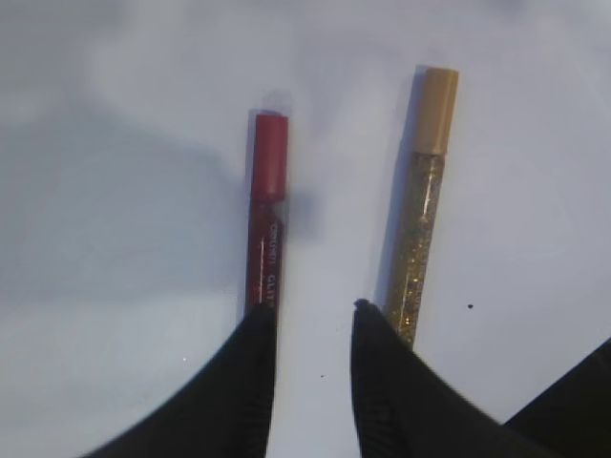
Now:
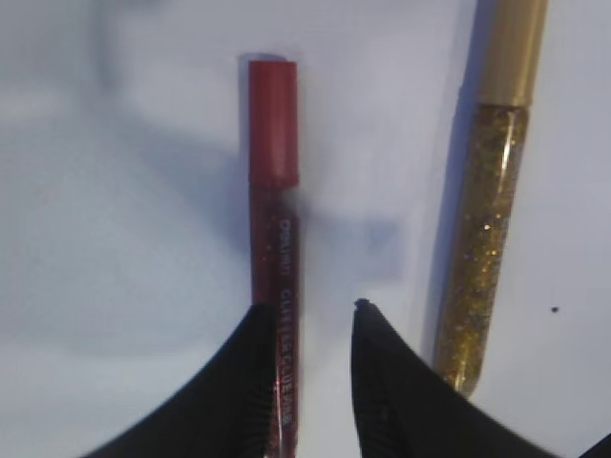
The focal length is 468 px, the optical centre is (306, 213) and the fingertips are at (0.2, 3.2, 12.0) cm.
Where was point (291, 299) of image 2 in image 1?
[275, 283]
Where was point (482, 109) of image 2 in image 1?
[414, 155]
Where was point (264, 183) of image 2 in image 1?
[261, 198]
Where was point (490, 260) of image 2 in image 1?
[418, 261]
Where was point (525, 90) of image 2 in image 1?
[441, 143]
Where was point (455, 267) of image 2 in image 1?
[395, 265]
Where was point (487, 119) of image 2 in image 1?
[416, 162]
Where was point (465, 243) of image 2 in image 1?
[401, 248]
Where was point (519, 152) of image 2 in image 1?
[437, 186]
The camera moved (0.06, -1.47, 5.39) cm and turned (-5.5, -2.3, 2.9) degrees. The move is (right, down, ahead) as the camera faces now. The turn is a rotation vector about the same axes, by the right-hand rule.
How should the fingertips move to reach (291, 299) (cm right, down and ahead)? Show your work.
In image 1: (275, 283)
Lens distortion: small
Without the rotation = (275, 283) rotated by (5.5, 2.3, -2.9) degrees = (296, 238)
Disparity in y = 238 - 299 = -61 px
Pixels from centre = 238 - 213 = 25 px
Depth = (focal length * move down - pixels from centre * move ahead) / disparity = (468 * (-1.47) - 25 * 5.39) / (-61) = (-687.96 - 134.75) / (-61) = -822.71 / (-61) = 13.5 cm
Right of the camera = (x - centre x) * depth / focal length = (291 - 306) * 13.5 / 468 = -0.4 cm
Down from the camera = (y - centre y) * depth / focal length = (299 - 213) * 13.5 / 468 = 2.5 cm
Offset = (right, down, depth) - fingertips = (-0.4, 2.5, 13.5) - (0.2, 3.2, 12.0) = (-0.6, -0.7, 1.5) cm
Between the fingers? no
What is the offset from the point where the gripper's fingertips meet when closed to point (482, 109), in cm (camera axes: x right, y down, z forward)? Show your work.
In image 1: (414, 155)
Lens distortion: small
Without the rotation = (414, 155) rotated by (5.5, 2.3, -2.9) degrees = (432, 102)
Disparity in x = 432 - 482 = -50 px
Pixels from centre = 432 - 306 = 126 px
Depth = (focal length * move right - pixels from centre * move ahead) / disparity = (468 * 0.06 - 126 * 5.39) / (-50) = (28.08 - 679.14) / (-50) = -651.06 / (-50) = 13.0 cm
Right of the camera = (x - centre x) * depth / focal length = (482 - 306) * 13.0 / 468 = 4.9 cm
Down from the camera = (y - centre y) * depth / focal length = (109 - 213) * 13.0 / 468 = -2.9 cm
Offset = (right, down, depth) - fingertips = (4.9, -2.9, 13.0) - (0.2, 3.2, 12.0) = (4.7, -6.1, 1.0) cm
Between the fingers? no
